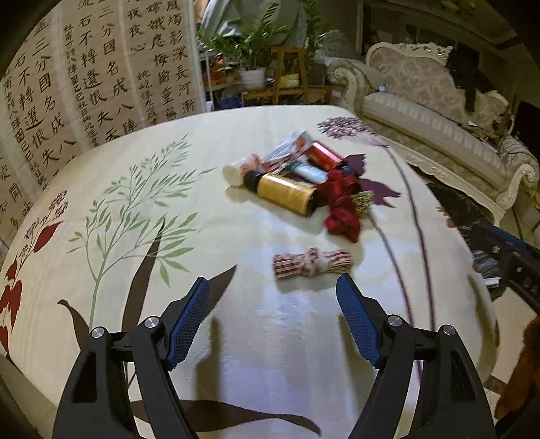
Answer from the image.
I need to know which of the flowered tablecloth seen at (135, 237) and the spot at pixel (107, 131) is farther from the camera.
The spot at pixel (107, 131).
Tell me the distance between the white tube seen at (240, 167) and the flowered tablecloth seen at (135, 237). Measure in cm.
12.2 centimetres.
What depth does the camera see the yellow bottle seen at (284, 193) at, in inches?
6.7 inches.
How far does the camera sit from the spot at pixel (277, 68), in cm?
90.2 centimetres.
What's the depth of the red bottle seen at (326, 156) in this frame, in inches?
8.3 inches.
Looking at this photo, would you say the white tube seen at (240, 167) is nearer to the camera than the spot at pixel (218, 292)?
No.
